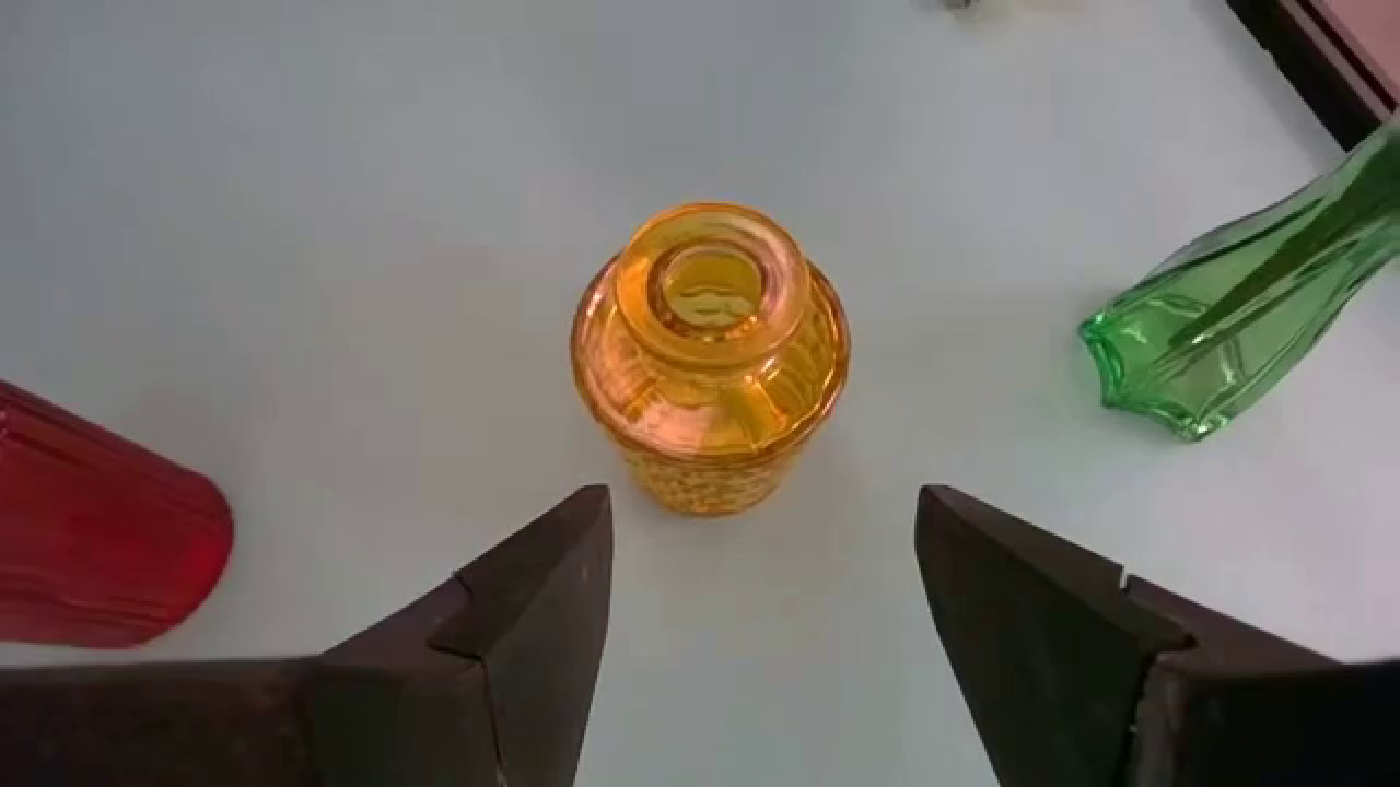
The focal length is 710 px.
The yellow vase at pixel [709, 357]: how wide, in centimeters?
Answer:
6.3 centimeters
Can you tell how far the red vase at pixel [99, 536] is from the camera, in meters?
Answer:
0.185 meters
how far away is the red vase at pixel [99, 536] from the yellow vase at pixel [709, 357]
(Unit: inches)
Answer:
6.7 inches
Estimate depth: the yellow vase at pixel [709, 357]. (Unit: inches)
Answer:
6.1 inches
